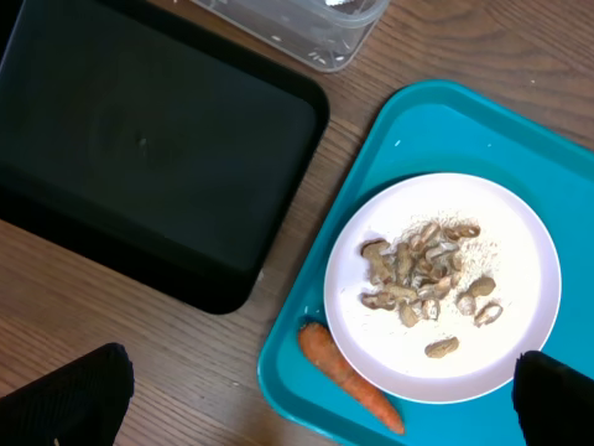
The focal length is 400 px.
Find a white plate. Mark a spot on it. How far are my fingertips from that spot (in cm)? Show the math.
Where the fingertips would meet: pixel (320, 366), depth ≈ 9.5 cm
White plate: pixel (439, 196), depth ≈ 31.7 cm
Ahead = object depth - fingertip depth = 31.7 - 9.5 = 22.2 cm
Right of the fingertips ≈ 9.2 cm
Down from the fingertips ≈ -5.6 cm
Total distance = √(ahead² + right² + down²) = √(22.2² + 9.2² + (-5.6)²) = 24.7 cm
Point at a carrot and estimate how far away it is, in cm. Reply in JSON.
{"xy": [316, 341], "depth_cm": 31.3}
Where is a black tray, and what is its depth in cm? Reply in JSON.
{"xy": [123, 134], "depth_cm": 32.2}
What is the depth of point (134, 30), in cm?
31.3
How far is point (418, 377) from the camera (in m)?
0.337
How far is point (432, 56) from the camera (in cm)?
31.6
